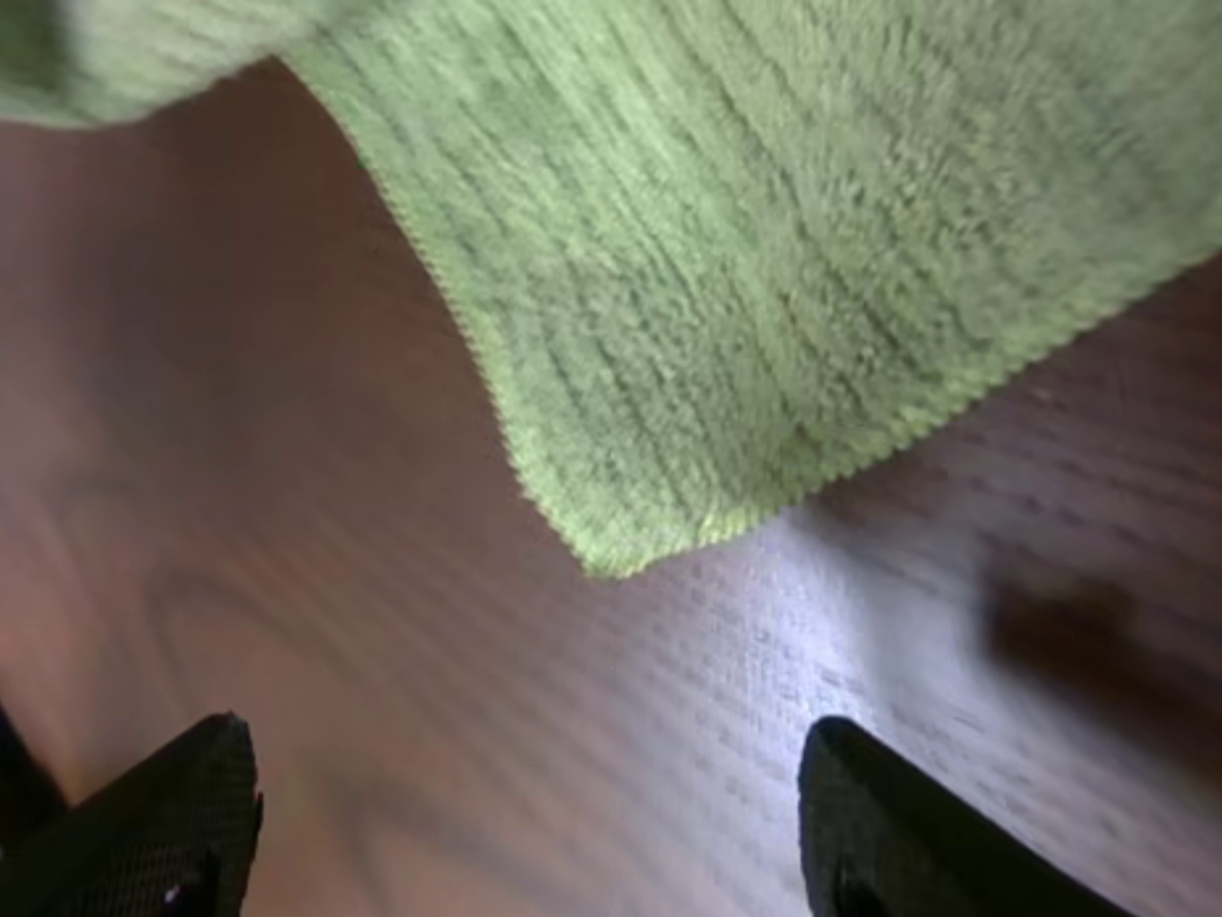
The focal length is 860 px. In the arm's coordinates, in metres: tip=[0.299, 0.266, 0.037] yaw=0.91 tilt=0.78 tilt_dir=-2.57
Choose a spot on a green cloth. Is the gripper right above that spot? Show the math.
Green cloth: pixel (770, 212)
Going straight down, the gripper lands at: (740, 657)
Offset right in the picture ≈ 0.004 m
Offset up in the picture ≈ 0.064 m
Picture right, in the arm's axes = (cos(yaw), sin(yaw)) = (cos(0.91), sin(0.91)) = (0.614, 0.790)
Picture up, in the arm's axes = (-sin(yaw), cos(yaw)) = (-0.790, 0.614)
Move = offset right * picture right + offset up * picture up = 0.004 * (0.614, 0.790) + 0.064 * (-0.790, 0.614) = (-0.048, 0.042) m
Goal = tip + move = (0.299, 0.266) + (-0.048, 0.042) = (0.251, 0.308) m
Distance to move = sqrt((-0.048)^2 + 0.042^2) = 0.064 m
Lined up (within 0.02 m)? 0.064 >= 0.02, so no
